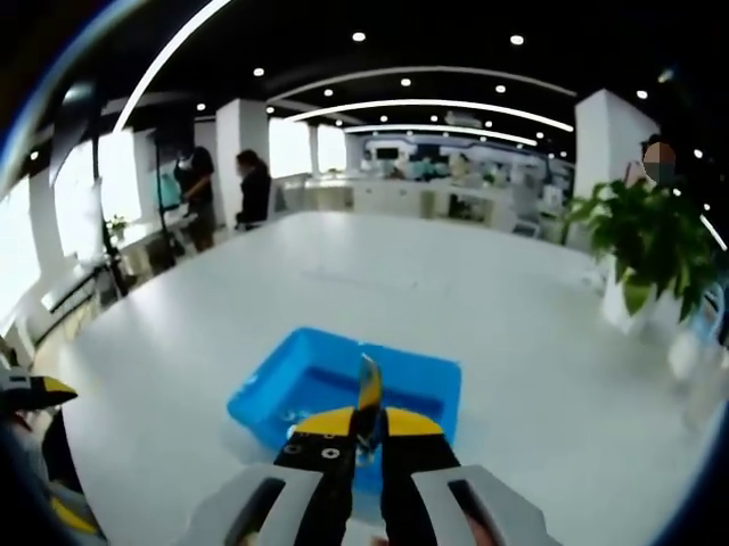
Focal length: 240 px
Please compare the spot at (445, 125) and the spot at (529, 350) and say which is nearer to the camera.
The spot at (529, 350)
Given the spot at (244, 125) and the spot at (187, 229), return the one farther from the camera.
The spot at (244, 125)
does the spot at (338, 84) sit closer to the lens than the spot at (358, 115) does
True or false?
True
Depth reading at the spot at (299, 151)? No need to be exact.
Around 4.5 m
